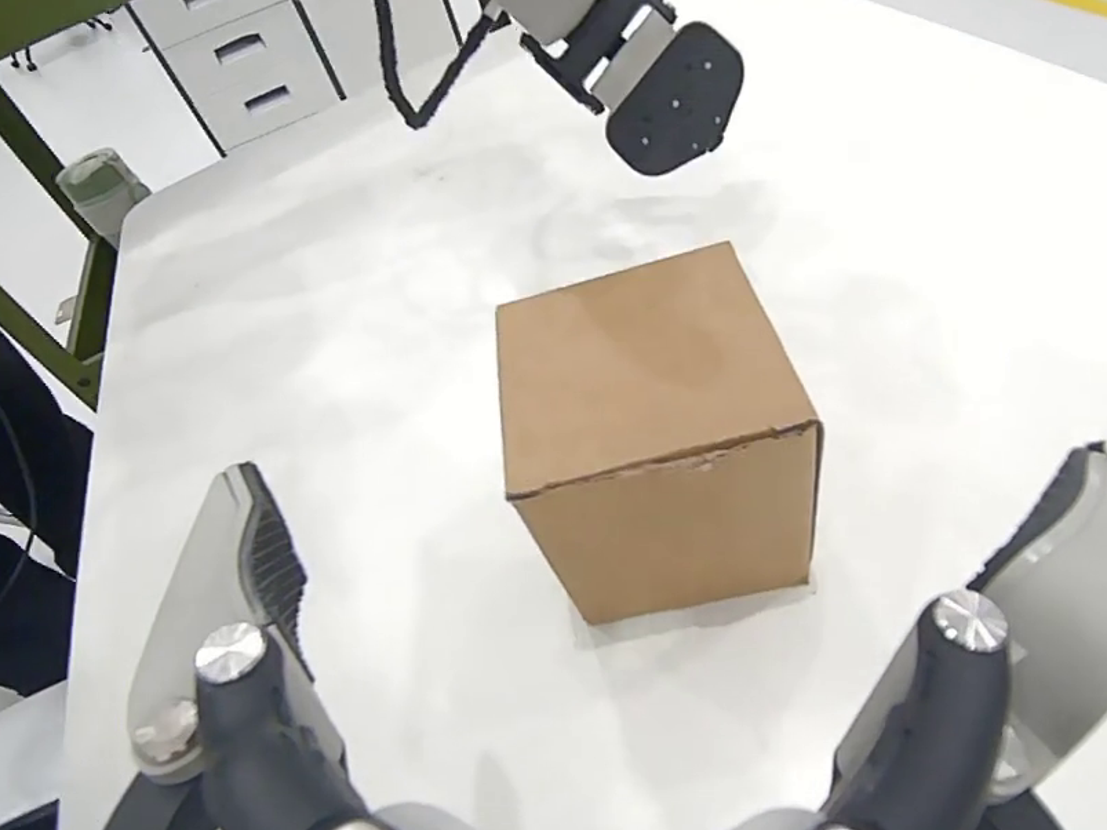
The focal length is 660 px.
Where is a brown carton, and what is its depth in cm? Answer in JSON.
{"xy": [658, 417], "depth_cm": 17.0}
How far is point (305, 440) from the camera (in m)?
0.32
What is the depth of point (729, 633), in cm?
21.4
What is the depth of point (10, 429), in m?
0.71
